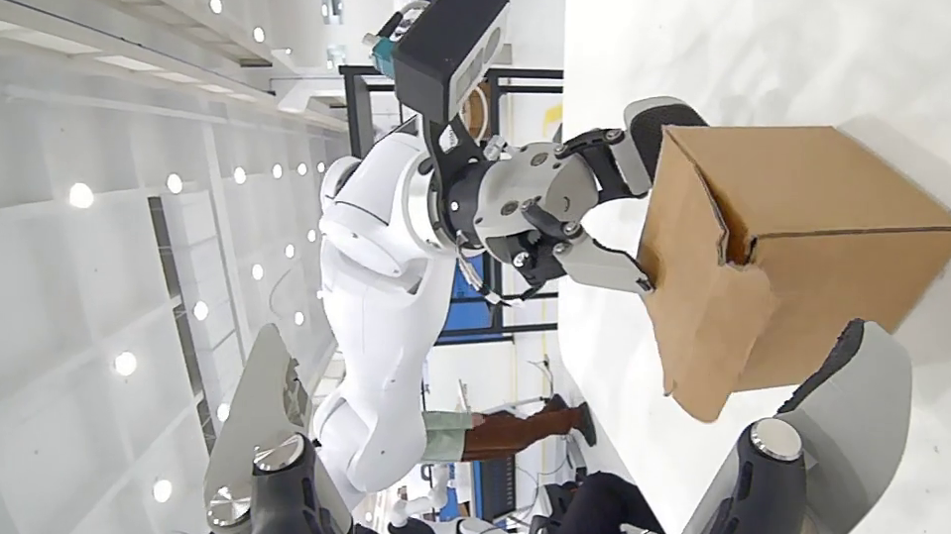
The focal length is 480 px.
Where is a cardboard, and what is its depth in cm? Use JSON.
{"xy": [776, 237], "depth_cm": 14.7}
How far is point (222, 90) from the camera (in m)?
4.46
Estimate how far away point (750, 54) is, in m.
0.26
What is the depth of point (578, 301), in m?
0.62
